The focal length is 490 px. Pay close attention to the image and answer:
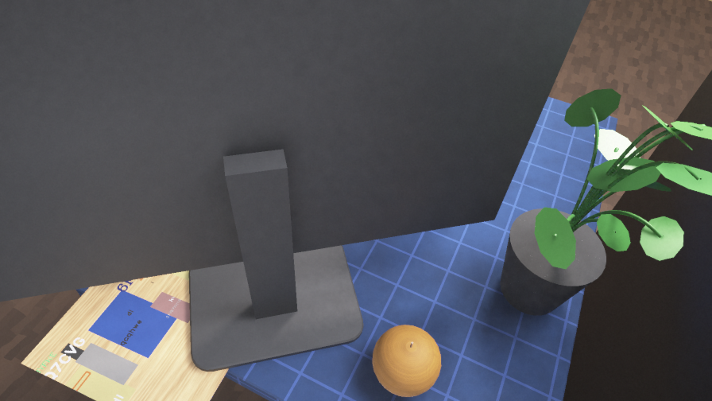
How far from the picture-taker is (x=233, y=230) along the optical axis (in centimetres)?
52.8

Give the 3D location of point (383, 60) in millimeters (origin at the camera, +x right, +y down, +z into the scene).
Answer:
(23, -118, 408)

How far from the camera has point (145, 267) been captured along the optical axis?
0.540 m

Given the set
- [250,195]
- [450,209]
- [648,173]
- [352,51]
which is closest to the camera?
[352,51]

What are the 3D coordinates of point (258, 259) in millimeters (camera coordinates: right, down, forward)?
(-107, 65, 535)

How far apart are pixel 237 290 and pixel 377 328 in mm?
195

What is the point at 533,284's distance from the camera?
0.604 metres

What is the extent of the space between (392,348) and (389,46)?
33.3 centimetres

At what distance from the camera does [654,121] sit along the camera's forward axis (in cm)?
211.0

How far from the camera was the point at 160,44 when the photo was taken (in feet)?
1.156

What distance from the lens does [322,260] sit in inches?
27.46

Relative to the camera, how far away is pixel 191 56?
0.365 m

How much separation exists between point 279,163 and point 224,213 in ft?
0.338

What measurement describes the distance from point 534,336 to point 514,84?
0.357 meters

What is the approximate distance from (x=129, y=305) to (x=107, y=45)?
16.20 inches

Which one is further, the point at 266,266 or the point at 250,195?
the point at 266,266

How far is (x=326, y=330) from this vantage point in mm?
628

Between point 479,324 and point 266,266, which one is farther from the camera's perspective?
point 479,324

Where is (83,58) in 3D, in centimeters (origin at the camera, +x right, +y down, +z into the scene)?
(-19.4, -10.1, 34.6)

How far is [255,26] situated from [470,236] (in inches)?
19.86

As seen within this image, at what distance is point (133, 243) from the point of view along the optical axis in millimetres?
505

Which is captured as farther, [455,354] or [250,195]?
[455,354]

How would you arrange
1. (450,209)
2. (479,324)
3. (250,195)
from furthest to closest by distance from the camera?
(479,324) > (450,209) > (250,195)
